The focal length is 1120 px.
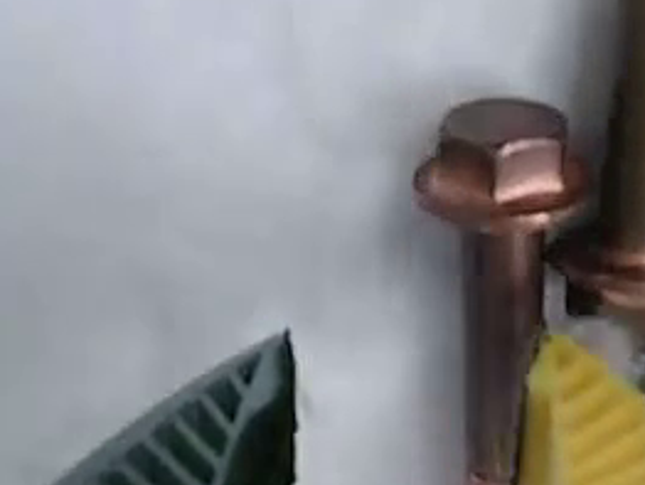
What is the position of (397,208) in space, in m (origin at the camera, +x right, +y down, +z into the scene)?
(0.009, -0.004, 0.134)

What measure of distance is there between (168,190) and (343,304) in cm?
2.6

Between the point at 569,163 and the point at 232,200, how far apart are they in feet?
0.14

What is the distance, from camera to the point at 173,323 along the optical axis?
0.470ft

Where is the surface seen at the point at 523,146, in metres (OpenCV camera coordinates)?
(0.022, -0.011, 0.122)

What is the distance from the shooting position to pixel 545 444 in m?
0.11

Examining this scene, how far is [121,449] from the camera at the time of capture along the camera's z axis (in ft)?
0.36

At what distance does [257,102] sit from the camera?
0.437 feet

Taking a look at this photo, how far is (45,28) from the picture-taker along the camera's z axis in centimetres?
13.2

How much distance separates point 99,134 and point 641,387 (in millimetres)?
73

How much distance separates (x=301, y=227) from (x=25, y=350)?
0.04 m

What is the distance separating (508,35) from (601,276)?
3.0cm

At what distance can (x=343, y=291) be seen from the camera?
0.455 ft

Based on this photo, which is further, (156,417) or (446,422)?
(446,422)

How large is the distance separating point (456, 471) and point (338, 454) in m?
0.02

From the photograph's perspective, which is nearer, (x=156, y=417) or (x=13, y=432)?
(x=156, y=417)

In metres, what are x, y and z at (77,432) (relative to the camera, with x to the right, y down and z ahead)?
(-0.032, 0.025, 0.150)

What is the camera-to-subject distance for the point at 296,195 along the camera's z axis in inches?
5.35

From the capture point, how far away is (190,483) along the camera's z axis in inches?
4.05

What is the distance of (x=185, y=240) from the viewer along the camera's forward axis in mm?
140
